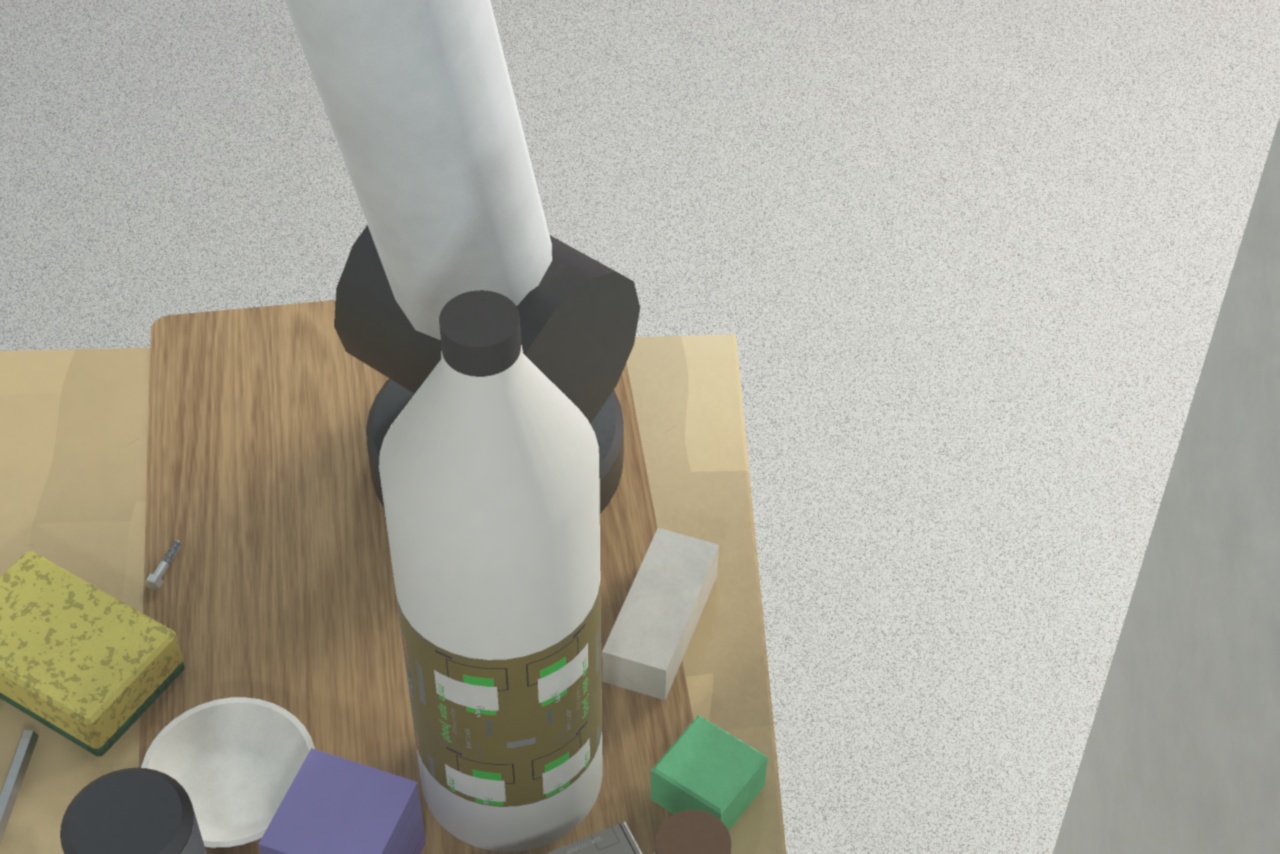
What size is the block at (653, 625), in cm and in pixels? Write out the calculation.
True size ≈ 8.7 cm
Edges: (628, 688), (691, 537)
Size in pixels = √((691 - 628)² + (688 - 537)²) = 164 px
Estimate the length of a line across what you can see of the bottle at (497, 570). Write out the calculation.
True size ≈ 8.5 cm
Edges: (393, 572), (599, 569)
Size in pixels = √((599 - 393)² + (572 - 569)²) = 206 px
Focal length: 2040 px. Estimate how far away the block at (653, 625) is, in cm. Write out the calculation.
Distance from the camera = focal length × true size / size in pixels = 2040 × 8.7 / 164 = 108.2 cm
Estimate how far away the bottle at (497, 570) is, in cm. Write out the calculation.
Distance from the camera = focal length × true size / size in pixels = 2040 × 8.5 / 206 = 84.2 cm
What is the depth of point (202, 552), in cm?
108.1
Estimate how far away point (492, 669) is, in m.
0.85
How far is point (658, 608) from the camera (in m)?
1.03
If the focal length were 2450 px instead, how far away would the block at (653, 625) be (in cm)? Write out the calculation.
Distance from the camera = focal length × true size / size in pixels = 2450 × 8.7 / 164 = 130.0 cm
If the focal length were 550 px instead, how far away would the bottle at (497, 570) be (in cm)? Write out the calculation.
Distance from the camera = focal length × true size / size in pixels = 550 × 8.5 / 206 = 22.7 cm
